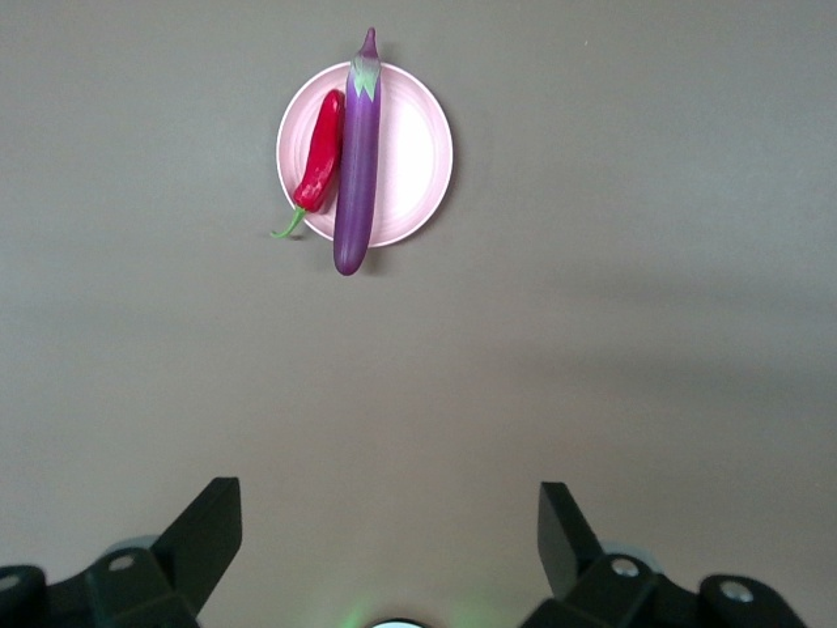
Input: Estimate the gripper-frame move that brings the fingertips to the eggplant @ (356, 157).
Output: Left: 0.059 meters / up: 0.197 meters / forward: 0.379 meters.
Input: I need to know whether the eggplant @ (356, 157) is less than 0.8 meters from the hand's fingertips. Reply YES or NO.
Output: YES.
